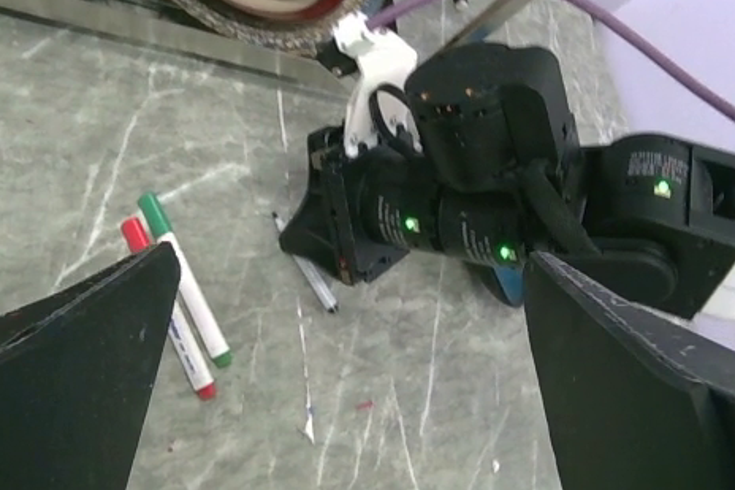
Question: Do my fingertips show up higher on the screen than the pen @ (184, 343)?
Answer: Yes.

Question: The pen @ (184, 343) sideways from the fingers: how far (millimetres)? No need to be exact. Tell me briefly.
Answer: About 114 millimetres left.

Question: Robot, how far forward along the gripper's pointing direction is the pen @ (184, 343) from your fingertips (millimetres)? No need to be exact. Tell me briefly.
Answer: 89 millimetres forward.

